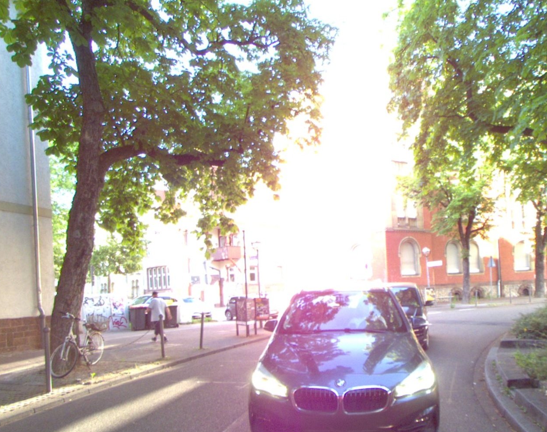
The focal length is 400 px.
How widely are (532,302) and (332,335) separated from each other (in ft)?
80.9

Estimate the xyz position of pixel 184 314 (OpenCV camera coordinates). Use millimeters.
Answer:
(-4476, 5091, 20429)

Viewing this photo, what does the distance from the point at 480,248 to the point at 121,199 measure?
88.4 feet

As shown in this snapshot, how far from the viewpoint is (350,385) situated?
318 cm

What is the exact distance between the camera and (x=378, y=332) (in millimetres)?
4868

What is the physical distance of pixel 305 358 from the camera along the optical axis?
3.73m

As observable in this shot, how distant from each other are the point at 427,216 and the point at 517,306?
29.1ft

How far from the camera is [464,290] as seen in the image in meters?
24.6

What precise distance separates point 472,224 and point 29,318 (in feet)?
79.2

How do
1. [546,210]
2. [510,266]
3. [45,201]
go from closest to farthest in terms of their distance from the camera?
[45,201] < [546,210] < [510,266]

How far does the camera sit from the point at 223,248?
4176cm

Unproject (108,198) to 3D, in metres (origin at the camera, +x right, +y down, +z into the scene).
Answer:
(-4.64, -0.41, 12.23)

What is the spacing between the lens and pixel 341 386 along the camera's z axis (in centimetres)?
322

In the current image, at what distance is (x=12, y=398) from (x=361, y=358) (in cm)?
623

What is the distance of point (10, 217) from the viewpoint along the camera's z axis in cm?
1137

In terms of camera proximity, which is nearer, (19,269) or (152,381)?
(152,381)

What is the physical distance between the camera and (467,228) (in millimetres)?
25148

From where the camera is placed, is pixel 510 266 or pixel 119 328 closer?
pixel 119 328

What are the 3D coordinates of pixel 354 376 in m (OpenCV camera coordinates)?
(0.73, 1.41, 3.28)

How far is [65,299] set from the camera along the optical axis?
8.18 meters

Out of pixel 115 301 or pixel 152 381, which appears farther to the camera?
pixel 115 301

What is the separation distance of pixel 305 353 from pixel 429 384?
1.22 metres

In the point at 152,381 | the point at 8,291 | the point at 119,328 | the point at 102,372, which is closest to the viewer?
the point at 152,381
